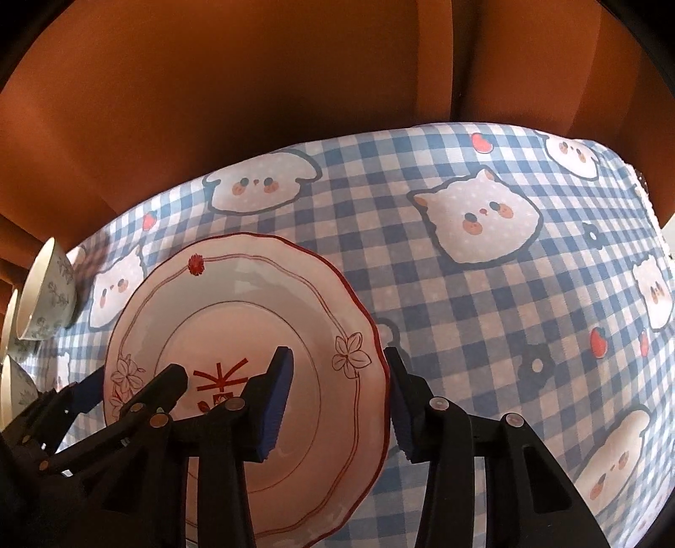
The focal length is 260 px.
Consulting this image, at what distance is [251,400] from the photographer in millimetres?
80

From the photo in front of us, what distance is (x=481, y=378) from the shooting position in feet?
0.391

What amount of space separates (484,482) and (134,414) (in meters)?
0.172

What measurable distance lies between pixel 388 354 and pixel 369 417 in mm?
28

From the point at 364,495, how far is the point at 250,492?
0.066 meters

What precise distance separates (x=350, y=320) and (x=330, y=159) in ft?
0.499

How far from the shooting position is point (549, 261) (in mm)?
139

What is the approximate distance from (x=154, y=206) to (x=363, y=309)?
0.256 m

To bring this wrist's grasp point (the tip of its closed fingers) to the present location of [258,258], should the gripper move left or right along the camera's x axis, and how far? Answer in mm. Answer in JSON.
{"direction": "left", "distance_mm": 42}

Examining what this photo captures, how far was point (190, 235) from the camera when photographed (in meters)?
0.198

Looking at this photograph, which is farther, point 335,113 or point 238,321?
point 335,113

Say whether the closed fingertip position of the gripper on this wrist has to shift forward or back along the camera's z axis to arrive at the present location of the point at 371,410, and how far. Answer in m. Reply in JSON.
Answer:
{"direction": "back", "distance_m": 0.037}

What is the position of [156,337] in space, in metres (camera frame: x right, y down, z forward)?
(-0.118, 0.032, 0.140)

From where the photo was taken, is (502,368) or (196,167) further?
(196,167)

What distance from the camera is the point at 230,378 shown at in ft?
0.437

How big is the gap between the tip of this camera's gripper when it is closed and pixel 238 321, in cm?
6.2

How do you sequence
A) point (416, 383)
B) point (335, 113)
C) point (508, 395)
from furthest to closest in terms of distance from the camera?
point (335, 113) → point (508, 395) → point (416, 383)

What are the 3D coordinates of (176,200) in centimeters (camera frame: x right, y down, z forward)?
(-16.1, -9.1, 21.7)

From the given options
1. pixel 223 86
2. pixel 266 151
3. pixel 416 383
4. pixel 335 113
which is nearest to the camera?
pixel 416 383

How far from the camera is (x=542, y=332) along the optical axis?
0.121 m

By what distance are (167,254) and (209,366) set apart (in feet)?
0.393

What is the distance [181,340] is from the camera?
0.145 m

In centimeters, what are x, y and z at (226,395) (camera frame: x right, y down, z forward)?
(-6.2, 6.0, 12.9)

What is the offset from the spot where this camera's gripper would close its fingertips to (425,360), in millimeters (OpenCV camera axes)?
(47, 2, 0)

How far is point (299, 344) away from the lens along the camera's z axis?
0.435 ft

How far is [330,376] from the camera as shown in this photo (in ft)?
0.369

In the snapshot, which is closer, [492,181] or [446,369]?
[446,369]
